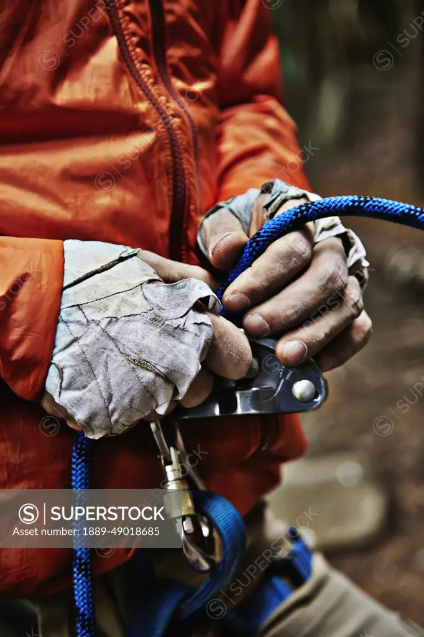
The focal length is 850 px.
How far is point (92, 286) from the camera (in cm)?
42.7
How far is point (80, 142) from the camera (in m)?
0.464
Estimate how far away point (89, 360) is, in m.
0.416
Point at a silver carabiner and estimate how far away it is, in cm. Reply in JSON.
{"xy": [187, 513], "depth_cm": 44.6}
